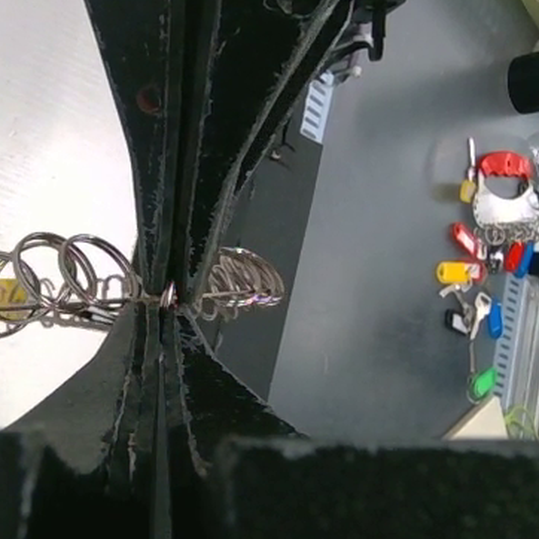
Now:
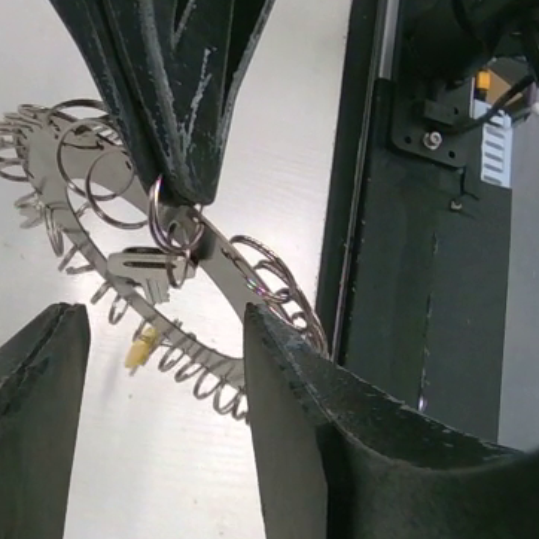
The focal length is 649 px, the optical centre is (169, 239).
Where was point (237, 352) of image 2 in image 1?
[56, 281]
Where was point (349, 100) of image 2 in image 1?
hidden
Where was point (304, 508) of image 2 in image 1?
on the gripper
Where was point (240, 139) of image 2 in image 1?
[85, 52]
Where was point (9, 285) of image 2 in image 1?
out of view
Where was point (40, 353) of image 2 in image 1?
on the gripper
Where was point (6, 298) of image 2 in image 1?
out of view
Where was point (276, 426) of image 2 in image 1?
on the gripper
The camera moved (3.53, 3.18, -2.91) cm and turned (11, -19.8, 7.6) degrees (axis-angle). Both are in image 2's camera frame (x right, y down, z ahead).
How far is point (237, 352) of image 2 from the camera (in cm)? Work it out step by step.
Match in image 1: (56, 281)
Lens distortion: small
With the camera's turn undone = (56, 281) rotated by (-11, 19.8, -7.6) degrees = (298, 410)
Disparity in x = 298 - 237 = 61 px
Pixels from centre = 298 - 169 = 129 px
Depth = (focal length * move right - pixels from centre * move ahead) / disparity = (649 * 3.53 - 129 * (-2.91)) / 61 = (2290.97 - (-375.39)) / 61 = 2666.36 / 61 = 43.7 cm
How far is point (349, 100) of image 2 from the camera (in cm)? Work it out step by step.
Match in image 1: hidden, so can't triangulate
Depth ≈ 51.6 cm
